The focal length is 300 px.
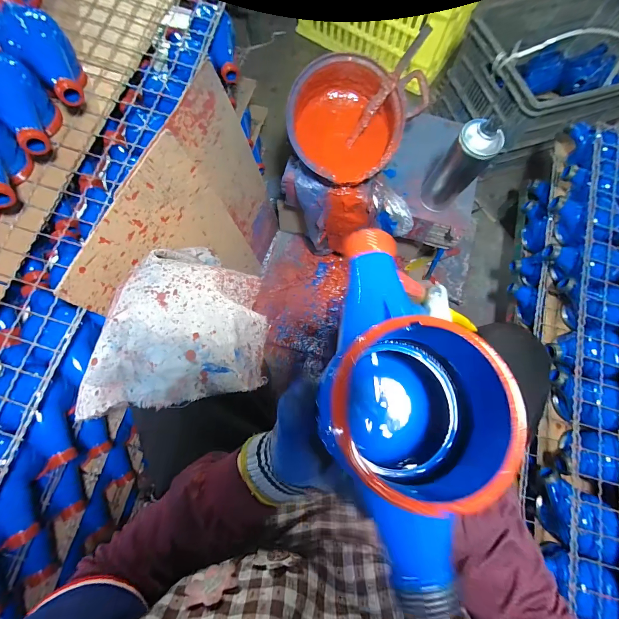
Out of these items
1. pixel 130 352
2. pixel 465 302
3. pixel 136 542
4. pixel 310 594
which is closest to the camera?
pixel 310 594

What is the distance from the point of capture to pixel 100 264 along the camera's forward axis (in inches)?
15.54

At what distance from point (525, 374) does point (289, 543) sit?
1.273 ft

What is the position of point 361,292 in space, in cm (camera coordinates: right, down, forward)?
(3.3, -1.1, 19.1)

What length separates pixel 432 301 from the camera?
26.6 centimetres

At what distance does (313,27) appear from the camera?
1.02 meters

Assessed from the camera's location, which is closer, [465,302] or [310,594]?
[310,594]

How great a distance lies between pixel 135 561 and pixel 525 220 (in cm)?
93.5

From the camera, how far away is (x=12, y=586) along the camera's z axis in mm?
414

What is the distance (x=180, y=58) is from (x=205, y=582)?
73.8 cm

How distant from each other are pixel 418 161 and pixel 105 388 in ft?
2.20

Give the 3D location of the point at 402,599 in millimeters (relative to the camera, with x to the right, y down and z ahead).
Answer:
(42, 133, 137)

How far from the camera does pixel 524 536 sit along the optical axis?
0.27m

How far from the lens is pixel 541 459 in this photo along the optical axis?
0.55 metres

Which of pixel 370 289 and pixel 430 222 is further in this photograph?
pixel 430 222

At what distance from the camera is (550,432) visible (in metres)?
0.56

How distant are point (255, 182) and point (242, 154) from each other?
0.08m

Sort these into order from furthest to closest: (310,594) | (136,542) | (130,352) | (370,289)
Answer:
(130,352) > (136,542) > (310,594) > (370,289)

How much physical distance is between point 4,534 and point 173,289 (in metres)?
0.39

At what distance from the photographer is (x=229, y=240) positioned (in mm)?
641

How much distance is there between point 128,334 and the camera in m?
0.36

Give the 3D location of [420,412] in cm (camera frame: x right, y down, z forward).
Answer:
(7.2, 6.7, 19.6)

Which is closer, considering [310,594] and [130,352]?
[310,594]
